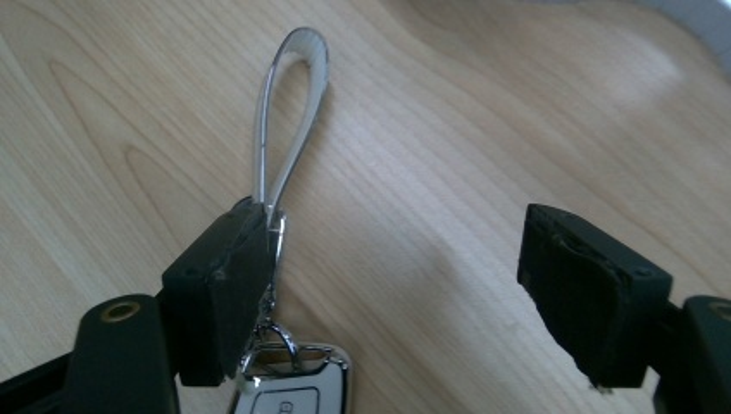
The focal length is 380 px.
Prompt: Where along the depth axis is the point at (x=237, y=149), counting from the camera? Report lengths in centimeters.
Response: 14.6 centimeters

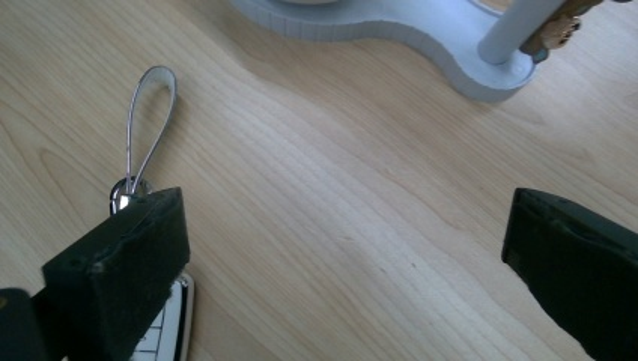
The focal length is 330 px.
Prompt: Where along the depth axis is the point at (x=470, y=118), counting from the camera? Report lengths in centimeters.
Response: 20.6 centimeters

